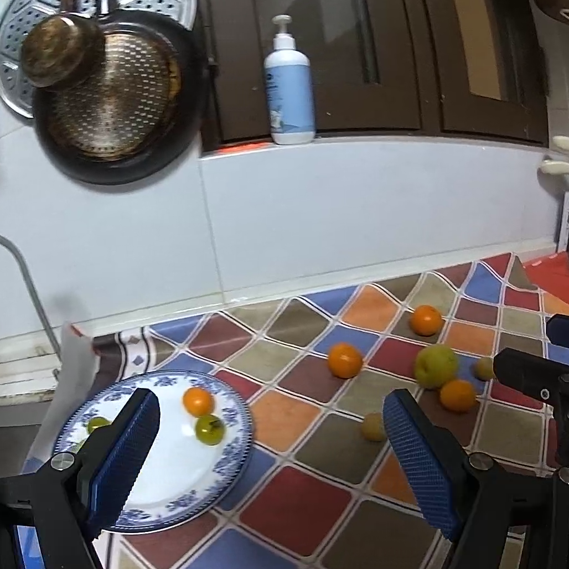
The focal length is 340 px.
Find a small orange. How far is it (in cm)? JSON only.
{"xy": [344, 360], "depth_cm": 36.3}
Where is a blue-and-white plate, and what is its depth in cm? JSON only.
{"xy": [184, 477], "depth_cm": 27.2}
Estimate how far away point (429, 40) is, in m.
0.42
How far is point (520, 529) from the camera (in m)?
0.17
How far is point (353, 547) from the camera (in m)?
0.20
